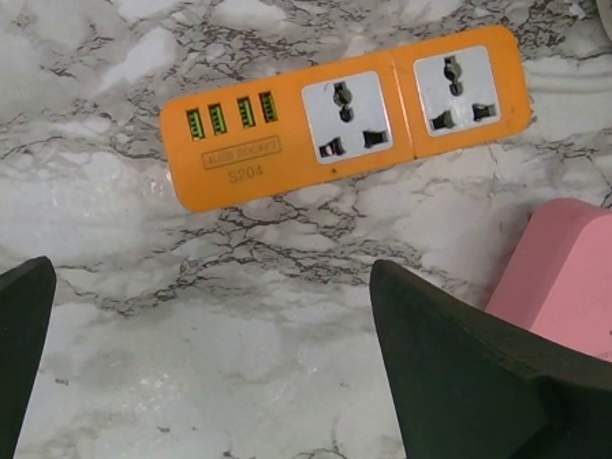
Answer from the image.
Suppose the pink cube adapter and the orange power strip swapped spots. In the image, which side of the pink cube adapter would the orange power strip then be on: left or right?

right

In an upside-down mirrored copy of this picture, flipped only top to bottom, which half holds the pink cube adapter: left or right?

right

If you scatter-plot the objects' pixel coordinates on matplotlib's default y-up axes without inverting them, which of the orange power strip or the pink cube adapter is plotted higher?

the pink cube adapter

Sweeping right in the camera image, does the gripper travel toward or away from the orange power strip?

toward

